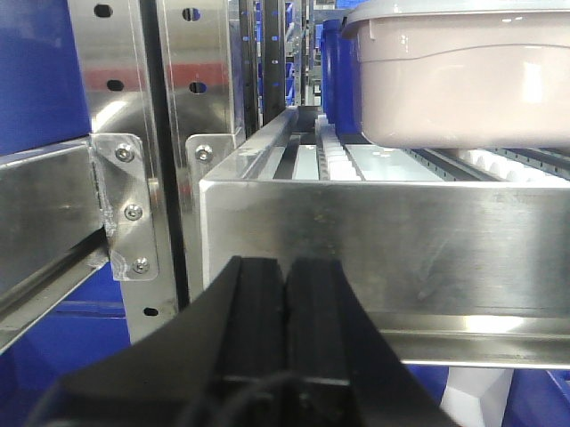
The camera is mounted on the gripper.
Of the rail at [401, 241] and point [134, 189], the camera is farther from point [134, 189].
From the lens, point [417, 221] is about 20.4 cm away.
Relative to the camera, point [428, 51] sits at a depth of 40.0 cm.
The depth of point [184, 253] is 36.0 cm.
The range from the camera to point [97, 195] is 32.7 cm.
